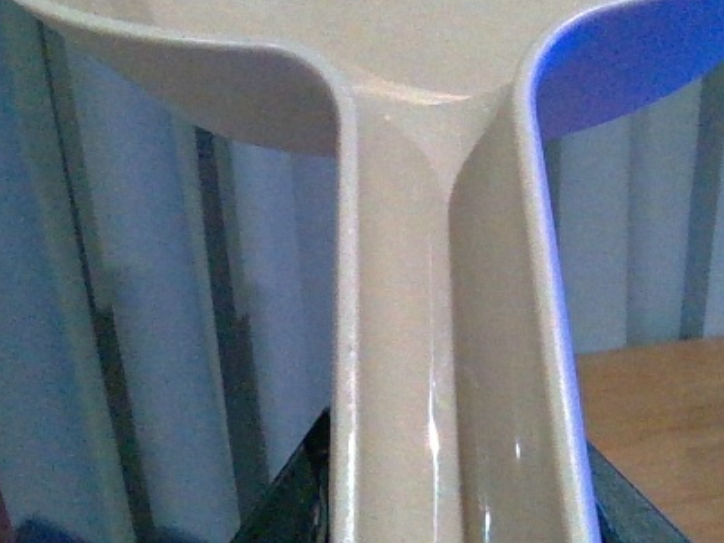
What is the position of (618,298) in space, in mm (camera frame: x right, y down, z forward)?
(300, 32, 834)

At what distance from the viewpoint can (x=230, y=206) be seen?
73.2cm

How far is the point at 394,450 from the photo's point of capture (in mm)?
84

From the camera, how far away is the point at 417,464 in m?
0.087

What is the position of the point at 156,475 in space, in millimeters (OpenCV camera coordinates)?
(-224, 223, 785)

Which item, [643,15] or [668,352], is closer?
[643,15]

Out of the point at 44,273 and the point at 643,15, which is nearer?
the point at 643,15

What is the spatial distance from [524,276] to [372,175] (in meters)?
0.027

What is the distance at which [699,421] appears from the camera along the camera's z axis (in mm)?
715

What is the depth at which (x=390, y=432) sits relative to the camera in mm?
85

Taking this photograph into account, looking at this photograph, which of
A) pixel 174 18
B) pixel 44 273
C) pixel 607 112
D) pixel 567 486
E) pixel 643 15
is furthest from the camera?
pixel 44 273

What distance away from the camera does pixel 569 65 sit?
10.6cm

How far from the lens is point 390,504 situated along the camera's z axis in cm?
8.1

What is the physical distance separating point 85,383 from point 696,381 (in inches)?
26.47

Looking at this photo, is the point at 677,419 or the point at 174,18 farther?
the point at 677,419

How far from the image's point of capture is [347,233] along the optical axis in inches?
3.56

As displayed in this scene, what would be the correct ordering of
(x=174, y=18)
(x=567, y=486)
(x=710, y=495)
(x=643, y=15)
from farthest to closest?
1. (x=710, y=495)
2. (x=174, y=18)
3. (x=643, y=15)
4. (x=567, y=486)

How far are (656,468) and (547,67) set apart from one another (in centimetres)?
62.9

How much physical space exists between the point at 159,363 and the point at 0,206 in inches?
8.48

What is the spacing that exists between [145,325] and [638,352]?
0.578m

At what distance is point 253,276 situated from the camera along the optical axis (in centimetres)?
73.5

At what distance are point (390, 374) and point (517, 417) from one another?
17 mm

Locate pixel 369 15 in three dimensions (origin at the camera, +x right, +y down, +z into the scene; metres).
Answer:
(0.002, -0.066, 0.188)
